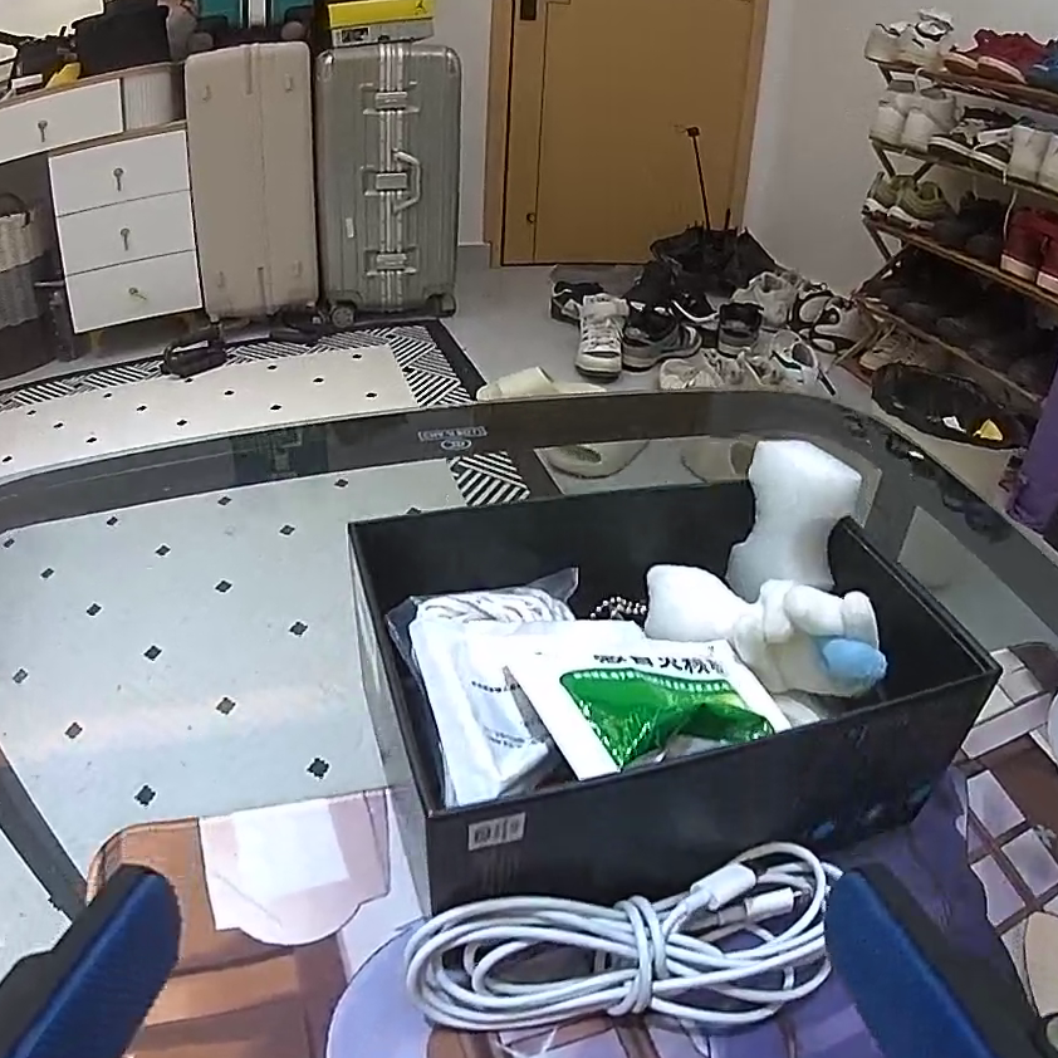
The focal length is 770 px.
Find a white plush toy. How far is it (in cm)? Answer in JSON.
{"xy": [792, 635], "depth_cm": 23.3}
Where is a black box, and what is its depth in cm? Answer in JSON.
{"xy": [847, 777], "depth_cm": 20.1}
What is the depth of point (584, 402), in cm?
49.8
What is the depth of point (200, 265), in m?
1.593
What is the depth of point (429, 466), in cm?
46.0
